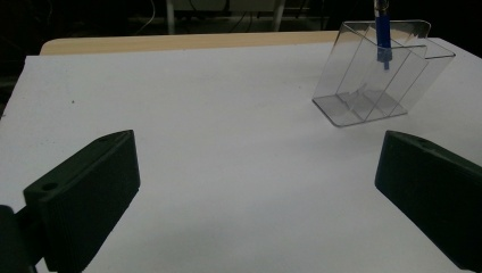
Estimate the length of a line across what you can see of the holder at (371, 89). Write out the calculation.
Physical size: about 13.6 cm
Edge pixels: (322, 74), (442, 71)
Size in pixels = sqrt((442 - 322)^2 + (74 - 71)^2) = 120 px
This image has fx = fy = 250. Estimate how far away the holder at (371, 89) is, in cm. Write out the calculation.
Depth = focal length * physical size / size in pixels = 250 * 13.6 / 120 = 28.3 cm
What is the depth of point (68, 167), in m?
0.066
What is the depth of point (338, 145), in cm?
27.4
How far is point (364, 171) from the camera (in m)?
0.251
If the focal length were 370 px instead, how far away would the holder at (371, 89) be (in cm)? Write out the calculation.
Depth = focal length * physical size / size in pixels = 370 * 13.6 / 120 = 41.9 cm
